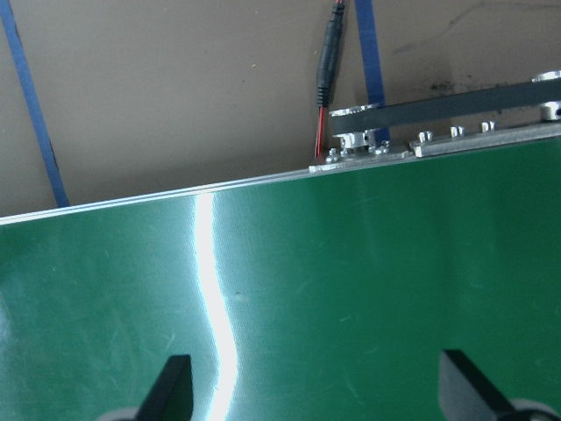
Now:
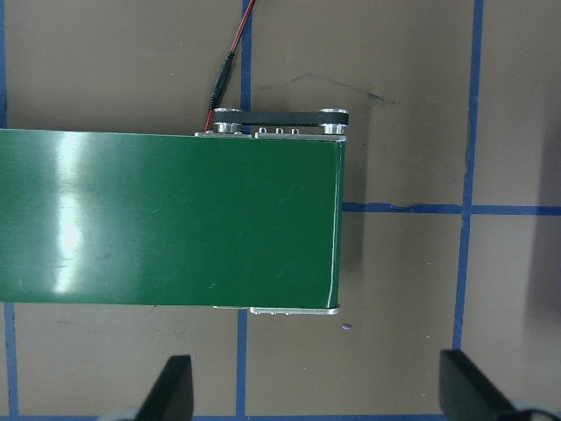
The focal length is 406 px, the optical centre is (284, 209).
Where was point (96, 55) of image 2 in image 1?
[146, 67]
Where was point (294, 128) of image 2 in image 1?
[484, 119]
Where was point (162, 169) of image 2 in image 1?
[270, 235]
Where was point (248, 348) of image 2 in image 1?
out of view
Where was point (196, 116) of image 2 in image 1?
[301, 125]
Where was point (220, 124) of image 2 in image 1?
[344, 137]
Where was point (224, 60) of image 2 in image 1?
[330, 21]
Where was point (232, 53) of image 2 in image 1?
[341, 5]
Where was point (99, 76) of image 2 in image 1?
[157, 96]
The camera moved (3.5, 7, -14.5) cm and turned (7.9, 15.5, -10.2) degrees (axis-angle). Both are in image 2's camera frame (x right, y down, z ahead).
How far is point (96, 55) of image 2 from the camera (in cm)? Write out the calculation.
Same point in image 1: (146, 67)
Lens distortion: small
With the camera's turn undone = (146, 67) rotated by (-7.9, -15.5, 10.2) degrees = (45, 79)
Parallax in x = 45 − 96 = -51 px
Pixels from centre = 45 − 284 = -239 px
Depth = (focal length × move right − pixels from centre × move ahead) / parallax = (406 × 3.5 − (-239) × (-14.5)) / (-51) = (1421 − 3465.5) / (-51) = -2044.5 / (-51) = 40.1 cm
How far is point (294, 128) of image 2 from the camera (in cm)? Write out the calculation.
Same point in image 1: (484, 119)
Lens distortion: small
With the camera's turn undone = (484, 119) rotated by (-7.9, -15.5, 10.2) degrees = (366, 205)
Parallax in y = 205 − 128 = 77 px
Pixels from centre = 205 − 209 = -4 px
Depth = (focal length × move down − pixels from centre × move ahead) / parallax = (406 × 7 − (-4) × (-14.5)) / 77 = (2842 − 58) / 77 = 2784 / 77 = 36.2 cm
